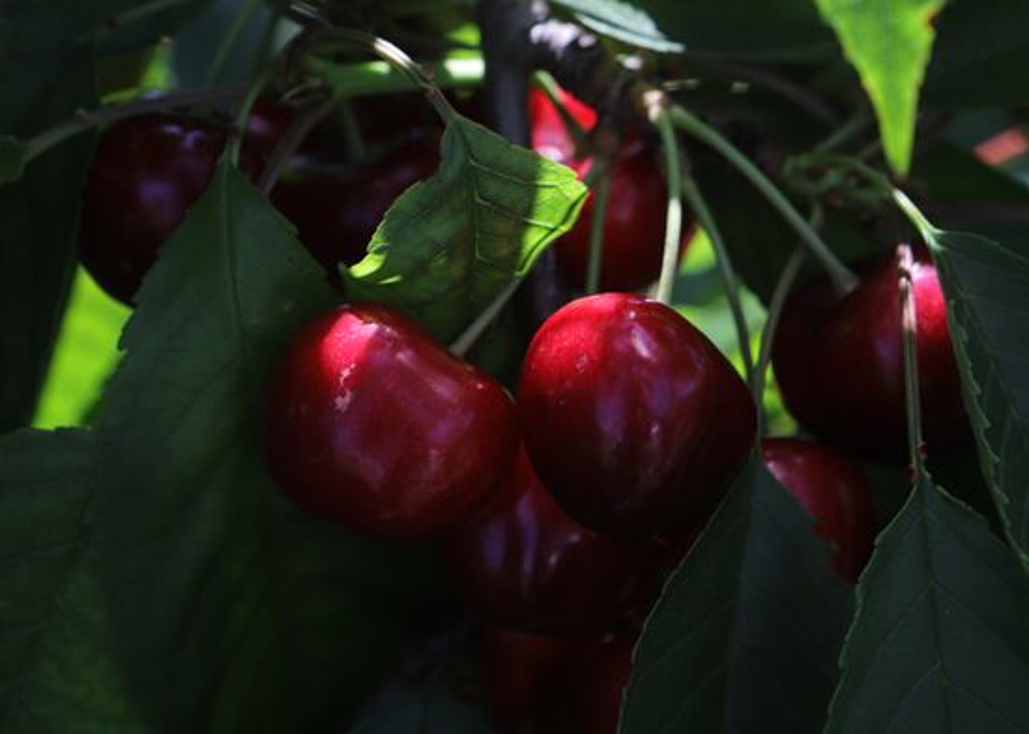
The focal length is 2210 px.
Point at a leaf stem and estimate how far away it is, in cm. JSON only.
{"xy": [124, 113], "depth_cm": 24.9}
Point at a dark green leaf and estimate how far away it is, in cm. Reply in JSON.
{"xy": [466, 229], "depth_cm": 22.4}
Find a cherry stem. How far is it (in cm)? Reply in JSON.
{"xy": [777, 317], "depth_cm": 25.0}
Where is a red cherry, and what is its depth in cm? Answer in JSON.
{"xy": [386, 425], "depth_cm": 21.9}
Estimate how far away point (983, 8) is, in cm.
25.7
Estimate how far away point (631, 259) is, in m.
0.275
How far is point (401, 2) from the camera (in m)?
0.275
